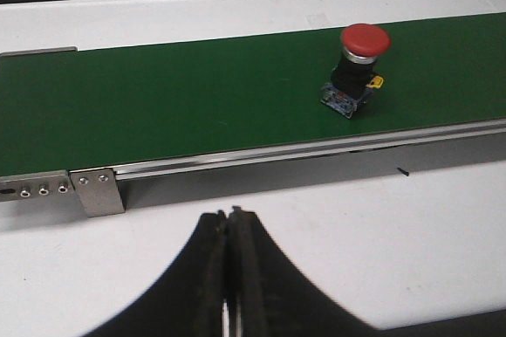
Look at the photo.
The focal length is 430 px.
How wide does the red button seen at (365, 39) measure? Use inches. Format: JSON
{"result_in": 1.5}

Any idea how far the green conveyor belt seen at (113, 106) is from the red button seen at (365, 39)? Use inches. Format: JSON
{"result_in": 8.8}

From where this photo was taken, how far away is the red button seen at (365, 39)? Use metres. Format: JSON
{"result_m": 0.343}

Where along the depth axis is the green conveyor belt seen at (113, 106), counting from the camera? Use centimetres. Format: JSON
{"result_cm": 38.8}

